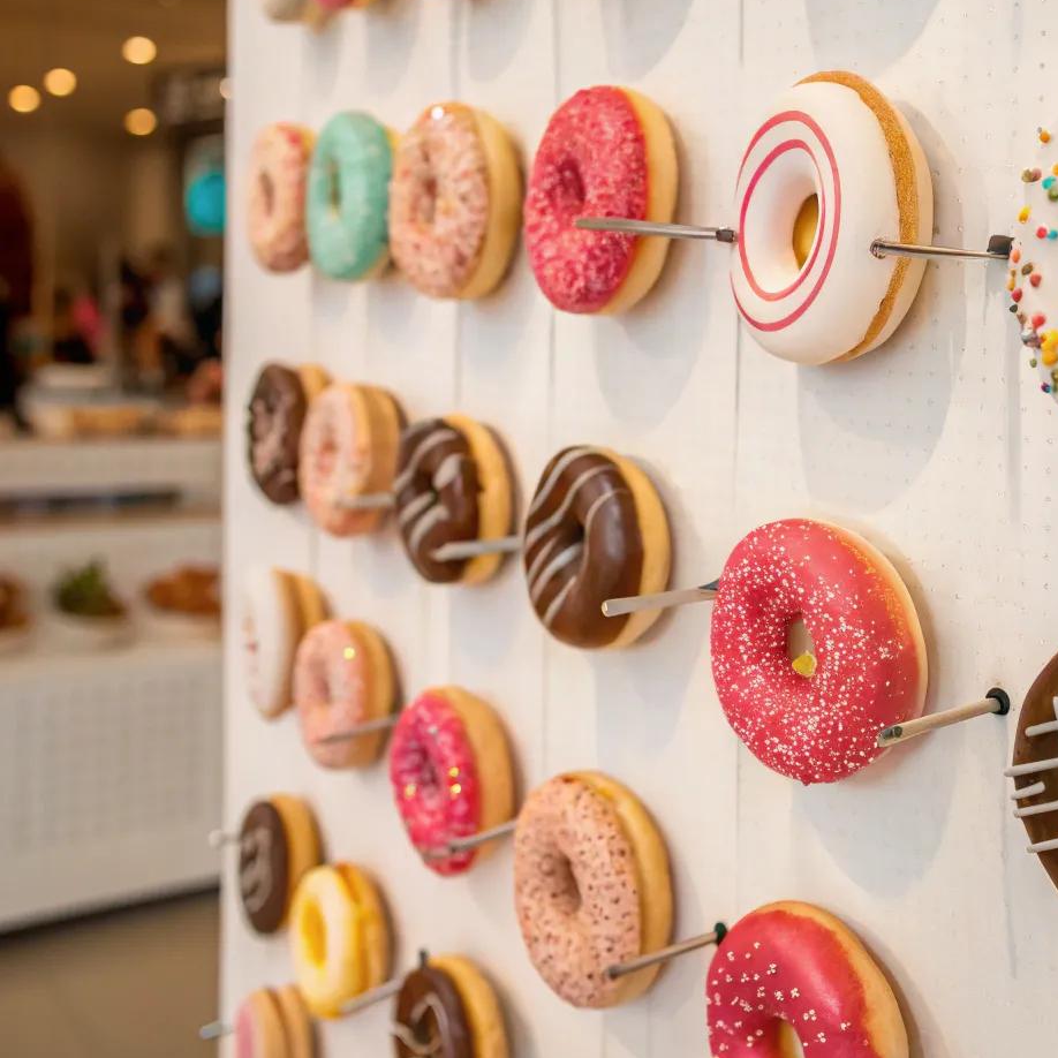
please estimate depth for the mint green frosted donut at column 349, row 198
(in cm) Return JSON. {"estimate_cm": 91.2}
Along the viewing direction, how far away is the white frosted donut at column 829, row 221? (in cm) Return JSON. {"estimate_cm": 62.8}
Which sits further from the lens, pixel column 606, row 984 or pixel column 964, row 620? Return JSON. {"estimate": "pixel column 606, row 984"}
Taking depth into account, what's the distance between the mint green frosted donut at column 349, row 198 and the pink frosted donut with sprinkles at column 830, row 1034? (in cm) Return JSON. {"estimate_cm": 44.5}
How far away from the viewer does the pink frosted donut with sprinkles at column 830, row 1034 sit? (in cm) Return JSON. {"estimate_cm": 64.5}
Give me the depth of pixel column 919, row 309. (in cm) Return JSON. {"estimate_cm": 64.8}
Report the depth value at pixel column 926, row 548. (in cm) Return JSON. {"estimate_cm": 65.1}
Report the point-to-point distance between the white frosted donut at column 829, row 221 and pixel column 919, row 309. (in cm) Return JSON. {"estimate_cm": 4.5}
